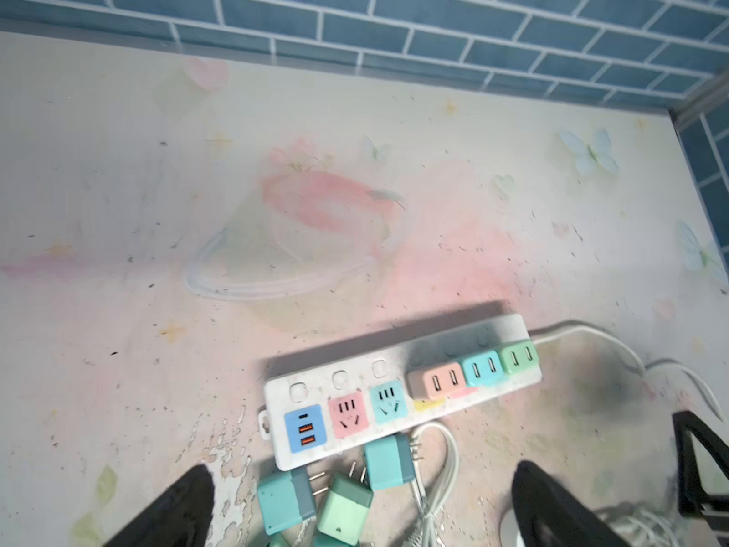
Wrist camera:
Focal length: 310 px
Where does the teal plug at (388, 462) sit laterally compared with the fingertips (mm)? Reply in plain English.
The lateral offset of the teal plug at (388, 462) from the gripper fingertips is 31 millimetres right.
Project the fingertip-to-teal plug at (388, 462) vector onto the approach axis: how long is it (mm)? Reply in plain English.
The approach depth from the fingertips to the teal plug at (388, 462) is about 141 millimetres.
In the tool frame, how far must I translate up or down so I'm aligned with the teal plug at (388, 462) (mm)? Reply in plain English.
The gripper's vertical error to the teal plug at (388, 462), expressed in its own frame, is 182 millimetres down.
